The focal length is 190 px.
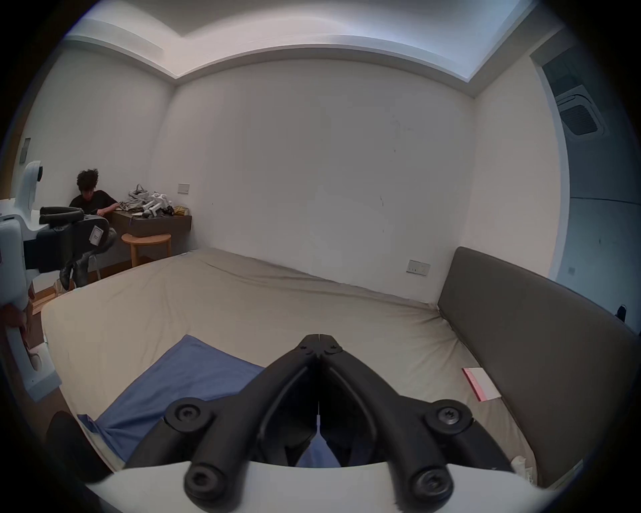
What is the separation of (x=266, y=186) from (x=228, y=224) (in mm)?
459

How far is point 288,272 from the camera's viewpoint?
1355 mm

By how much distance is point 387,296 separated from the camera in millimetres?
1311

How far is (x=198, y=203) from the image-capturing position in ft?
4.808

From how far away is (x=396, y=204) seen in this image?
1.220 metres

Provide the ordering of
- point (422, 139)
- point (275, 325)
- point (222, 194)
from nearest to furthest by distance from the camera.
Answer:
point (275, 325), point (422, 139), point (222, 194)

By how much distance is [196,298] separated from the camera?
772mm

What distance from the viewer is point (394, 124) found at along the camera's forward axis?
1.093 meters

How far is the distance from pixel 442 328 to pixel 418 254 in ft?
1.791

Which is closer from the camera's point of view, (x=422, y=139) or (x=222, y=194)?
(x=422, y=139)

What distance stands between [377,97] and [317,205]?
98.3 cm

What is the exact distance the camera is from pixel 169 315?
591mm

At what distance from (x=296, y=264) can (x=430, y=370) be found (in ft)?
3.639

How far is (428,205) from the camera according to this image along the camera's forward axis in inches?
46.36

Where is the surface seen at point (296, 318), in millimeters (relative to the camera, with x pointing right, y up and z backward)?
(-109, -284, -844)

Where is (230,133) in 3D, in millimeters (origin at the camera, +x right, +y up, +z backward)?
(-778, 1061, -1287)

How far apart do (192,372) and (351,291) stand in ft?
3.454

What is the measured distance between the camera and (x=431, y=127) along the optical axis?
1.041 m

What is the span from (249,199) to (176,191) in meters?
0.928

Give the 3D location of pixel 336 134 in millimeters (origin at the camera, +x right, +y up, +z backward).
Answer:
(113, 883, -1180)

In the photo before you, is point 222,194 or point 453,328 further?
point 222,194

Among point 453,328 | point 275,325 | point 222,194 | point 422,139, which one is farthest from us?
point 222,194
